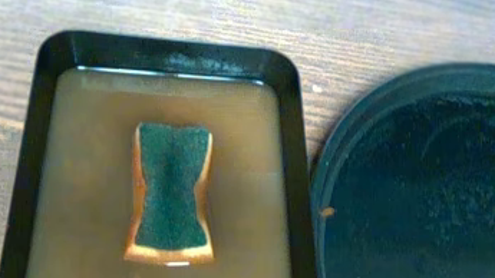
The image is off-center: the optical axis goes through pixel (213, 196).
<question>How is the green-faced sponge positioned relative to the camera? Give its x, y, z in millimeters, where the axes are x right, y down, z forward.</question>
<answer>(-29, -3, 301)</answer>
